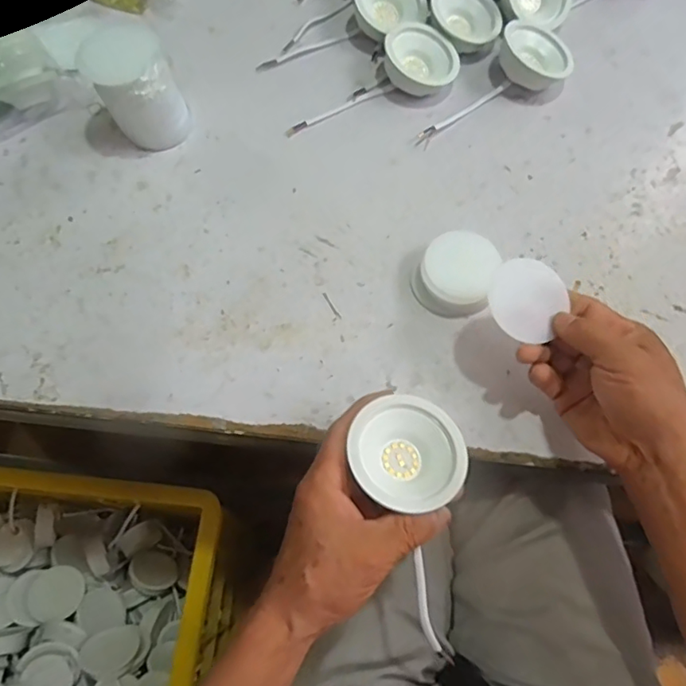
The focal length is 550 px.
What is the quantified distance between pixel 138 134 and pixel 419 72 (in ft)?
0.853

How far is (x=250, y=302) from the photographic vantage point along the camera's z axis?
1.430ft

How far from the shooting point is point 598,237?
467mm

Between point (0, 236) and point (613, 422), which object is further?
point (0, 236)

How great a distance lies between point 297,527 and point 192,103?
1.297 ft

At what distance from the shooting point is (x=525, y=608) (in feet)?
1.363

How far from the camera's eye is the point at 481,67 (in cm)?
53.8

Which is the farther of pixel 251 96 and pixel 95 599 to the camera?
pixel 95 599

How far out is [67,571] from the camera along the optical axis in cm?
78.2

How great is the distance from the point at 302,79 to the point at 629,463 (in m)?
0.424

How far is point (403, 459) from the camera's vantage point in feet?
1.136

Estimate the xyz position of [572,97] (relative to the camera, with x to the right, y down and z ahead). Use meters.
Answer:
(0.216, -0.232, 0.522)

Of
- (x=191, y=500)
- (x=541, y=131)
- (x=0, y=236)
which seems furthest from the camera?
(x=191, y=500)

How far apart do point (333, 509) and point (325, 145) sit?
324 millimetres

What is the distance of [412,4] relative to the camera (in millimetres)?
534

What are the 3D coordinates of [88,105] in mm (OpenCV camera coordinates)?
(-232, -217, 505)

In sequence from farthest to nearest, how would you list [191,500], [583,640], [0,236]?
[191,500] → [0,236] → [583,640]

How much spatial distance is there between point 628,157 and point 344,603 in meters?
0.448

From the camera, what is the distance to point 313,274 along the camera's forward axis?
17.59 inches

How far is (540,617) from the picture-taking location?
0.409 meters

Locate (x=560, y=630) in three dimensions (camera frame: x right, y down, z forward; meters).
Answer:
(0.158, 0.209, 0.402)

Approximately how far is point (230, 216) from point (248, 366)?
0.446 feet

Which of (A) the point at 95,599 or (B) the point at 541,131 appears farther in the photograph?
(A) the point at 95,599
